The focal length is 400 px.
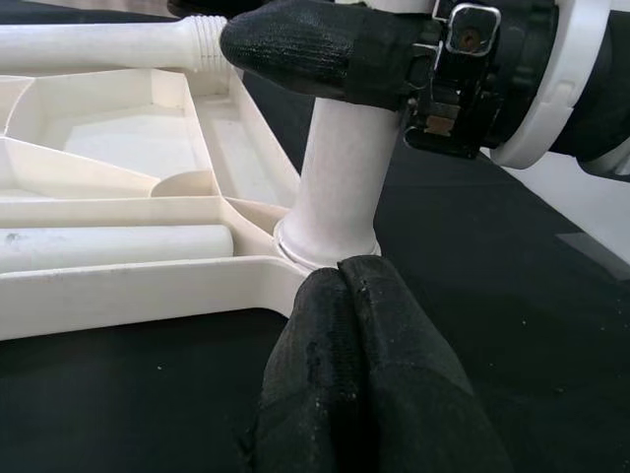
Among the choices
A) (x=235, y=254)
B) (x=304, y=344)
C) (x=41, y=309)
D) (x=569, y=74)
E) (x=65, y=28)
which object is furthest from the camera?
(x=65, y=28)

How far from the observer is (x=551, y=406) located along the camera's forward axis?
198 mm

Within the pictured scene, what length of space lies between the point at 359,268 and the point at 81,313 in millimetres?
135

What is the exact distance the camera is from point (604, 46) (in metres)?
0.11

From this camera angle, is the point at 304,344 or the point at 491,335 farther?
the point at 491,335

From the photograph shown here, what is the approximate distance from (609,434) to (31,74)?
442 millimetres

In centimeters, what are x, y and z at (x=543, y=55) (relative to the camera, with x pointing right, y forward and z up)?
(6.2, 10.9, 5.1)

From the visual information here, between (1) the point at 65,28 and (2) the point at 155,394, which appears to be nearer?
(2) the point at 155,394

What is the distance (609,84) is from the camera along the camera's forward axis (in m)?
0.11

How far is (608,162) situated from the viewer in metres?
0.13

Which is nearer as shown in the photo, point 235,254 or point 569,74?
point 569,74

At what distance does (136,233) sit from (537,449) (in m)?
0.20

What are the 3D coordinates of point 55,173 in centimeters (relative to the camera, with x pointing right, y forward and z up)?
(-14.8, 22.2, 3.8)

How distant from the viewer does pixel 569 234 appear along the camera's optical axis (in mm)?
354

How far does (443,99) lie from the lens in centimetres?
11.8

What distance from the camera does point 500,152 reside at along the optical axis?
0.13m

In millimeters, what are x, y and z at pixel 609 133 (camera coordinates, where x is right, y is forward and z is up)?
(87, 119, 32)

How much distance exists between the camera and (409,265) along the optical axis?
266mm

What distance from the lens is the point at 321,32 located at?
11.2cm

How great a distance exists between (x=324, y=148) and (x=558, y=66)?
0.252 ft

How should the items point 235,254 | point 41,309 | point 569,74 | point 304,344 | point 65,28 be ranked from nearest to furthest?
point 304,344
point 569,74
point 41,309
point 235,254
point 65,28

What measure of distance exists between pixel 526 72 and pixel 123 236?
16.6cm

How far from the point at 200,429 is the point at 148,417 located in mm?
21
